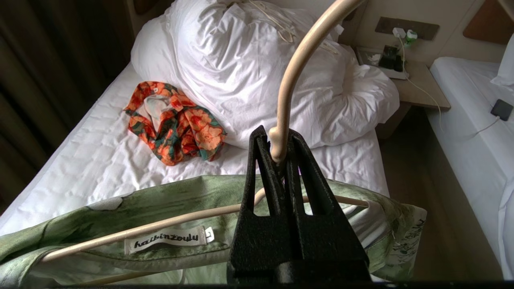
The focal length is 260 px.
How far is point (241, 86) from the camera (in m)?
0.875
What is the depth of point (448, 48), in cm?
155.5
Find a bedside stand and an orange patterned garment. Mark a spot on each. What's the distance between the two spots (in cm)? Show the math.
Bedside stand: at (415, 97), depth: about 140.7 cm
Orange patterned garment: at (181, 131), depth: about 87.0 cm
Gap across the image: about 113.7 cm
Depth gap = 140.7 - 87.0 = 53.7 cm
Straight-line distance = sqrt(gap across the image^2 + depth gap^2) = sqrt(113.7^2 + 53.7^2) = 125.7 cm
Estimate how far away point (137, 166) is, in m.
0.879
